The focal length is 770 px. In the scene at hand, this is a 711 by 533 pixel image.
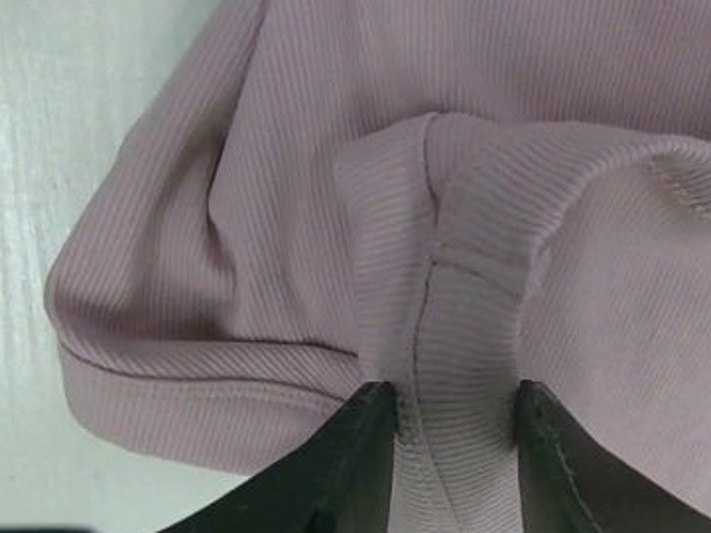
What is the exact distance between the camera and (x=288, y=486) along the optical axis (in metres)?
0.094

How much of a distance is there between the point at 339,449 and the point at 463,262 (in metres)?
0.046

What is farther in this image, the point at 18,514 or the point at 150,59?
the point at 18,514

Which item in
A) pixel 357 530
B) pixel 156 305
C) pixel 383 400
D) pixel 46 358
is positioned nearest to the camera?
pixel 357 530

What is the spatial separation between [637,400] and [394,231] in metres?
0.079

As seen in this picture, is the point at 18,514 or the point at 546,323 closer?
the point at 546,323

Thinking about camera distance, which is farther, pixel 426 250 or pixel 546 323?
pixel 546 323

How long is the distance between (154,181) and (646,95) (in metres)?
0.106

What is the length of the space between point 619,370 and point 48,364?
0.140 meters

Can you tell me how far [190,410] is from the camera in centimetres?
17.8

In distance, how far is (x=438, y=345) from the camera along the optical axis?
0.473ft

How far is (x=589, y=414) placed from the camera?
0.180 meters

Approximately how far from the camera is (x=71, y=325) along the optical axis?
169 mm

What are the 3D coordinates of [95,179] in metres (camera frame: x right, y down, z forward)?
(-0.060, -0.020, 0.189)

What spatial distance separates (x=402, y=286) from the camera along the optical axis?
5.88 inches

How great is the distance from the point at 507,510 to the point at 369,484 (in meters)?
0.069

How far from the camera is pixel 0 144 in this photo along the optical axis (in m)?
0.185

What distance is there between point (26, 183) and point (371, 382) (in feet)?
0.320

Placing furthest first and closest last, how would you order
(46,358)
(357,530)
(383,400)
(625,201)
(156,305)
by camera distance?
(46,358) > (156,305) > (625,201) > (383,400) > (357,530)

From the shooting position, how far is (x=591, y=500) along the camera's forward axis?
0.085 m

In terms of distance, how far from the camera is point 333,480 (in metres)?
0.096

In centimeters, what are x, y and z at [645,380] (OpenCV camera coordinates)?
(7.0, 2.8, 17.8)

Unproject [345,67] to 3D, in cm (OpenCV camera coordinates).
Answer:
(-0.2, -4.1, 16.1)
